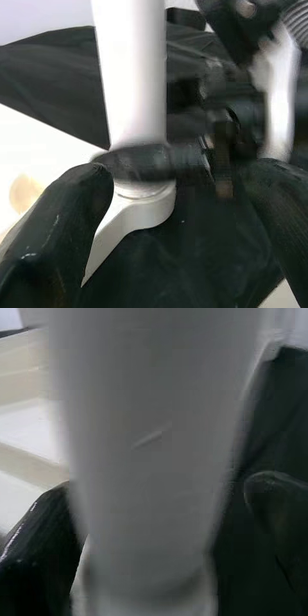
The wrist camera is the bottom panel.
**Question:** the depth at pixel <110, 596>?
**Answer:** Approximately 0.07 metres

**Question:** So how far away from us is pixel <75, 523> in this picture?
**Answer:** Approximately 0.07 metres

**Question:** Tell me the distance from the camera to pixel <255, 499>.
**Answer:** Approximately 0.09 metres

**Question:** Pixel <260, 502> — depth?
**Answer:** Approximately 0.08 metres

**Question:** Based on this photo, what's the distance between pixel <273, 482> and pixel <251, 490>?
**Answer:** Approximately 0.01 metres

**Question:** What's the range from the camera to pixel <287, 502>?
**Answer:** Approximately 0.08 metres

**Question:** Find the real distance, not the image one, between pixel <287, 502> and pixel <110, 596>.
**Answer:** Approximately 0.06 metres

**Question:** Let me check the distance from pixel <75, 523> to pixel <255, 499>.
**Answer:** Approximately 0.06 metres

